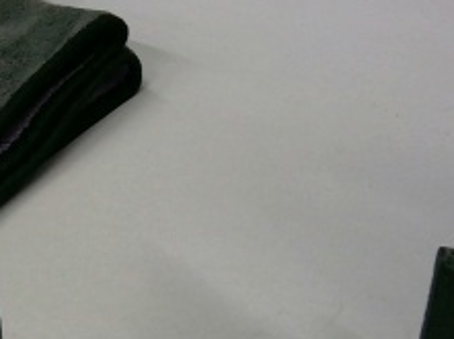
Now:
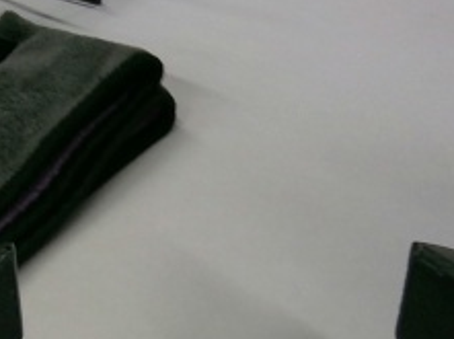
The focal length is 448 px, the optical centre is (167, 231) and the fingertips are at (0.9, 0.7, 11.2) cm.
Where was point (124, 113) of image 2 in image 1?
[93, 72]
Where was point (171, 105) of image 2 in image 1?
[137, 67]
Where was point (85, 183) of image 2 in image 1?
[53, 135]
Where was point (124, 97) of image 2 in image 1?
[91, 57]
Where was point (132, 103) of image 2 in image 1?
[98, 62]
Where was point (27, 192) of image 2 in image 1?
[0, 143]
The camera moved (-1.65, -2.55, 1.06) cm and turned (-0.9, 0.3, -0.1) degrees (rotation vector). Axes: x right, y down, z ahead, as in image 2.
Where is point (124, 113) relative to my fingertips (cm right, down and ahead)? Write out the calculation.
In image 1: (93, 72)
Lens distortion: small
Without the rotation = (93, 72) rotated by (0.9, -0.3, 0.1) degrees = (90, 64)
Parallax in y = 64 - 113 = -49 px
Pixels from centre = 64 - 231 = -167 px
Depth = (focal length · move down - pixels from centre · move ahead) / parallax = (448 · (-2.55) - (-167) · 1.06) / (-49) = (-1142.4 - (-177.02)) / (-49) = -965.38 / (-49) = 19.7 cm
Right of the camera = (x - centre x) · depth / focal length = (124 - 167) · 19.7 / 448 = -1.9 cm
Down from the camera = (y - centre y) · depth / focal length = (113 - 231) · 19.7 / 448 = -5.2 cm
Offset = (right, down, depth) - fingertips = (-1.9, -5.2, 19.7) - (0.9, 0.7, 11.2) = (-2.8, -5.9, 8.5) cm
Would the fingertips close on that exact spot? no
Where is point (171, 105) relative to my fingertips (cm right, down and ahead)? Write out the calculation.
In image 1: (137, 67)
Lens distortion: small
Without the rotation = (137, 67) rotated by (0.9, -0.3, 0.1) degrees = (135, 59)
Parallax in y = 59 - 105 = -46 px
Pixels from centre = 59 - 231 = -172 px
Depth = (focal length · move down - pixels from centre · move ahead) / parallax = (448 · (-2.55) - (-172) · 1.06) / (-46) = (-1142.4 - (-182.32)) / (-46) = -960.08 / (-46) = 20.9 cm
Right of the camera = (x - centre x) · depth / focal length = (171 - 167) · 20.9 / 448 = 0.2 cm
Down from the camera = (y - centre y) · depth / focal length = (105 - 231) · 20.9 / 448 = -5.9 cm
Offset = (right, down, depth) - fingertips = (0.2, -5.9, 20.9) - (0.9, 0.7, 11.2) = (-0.7, -6.6, 9.7) cm
Would the fingertips close on that exact spot? no
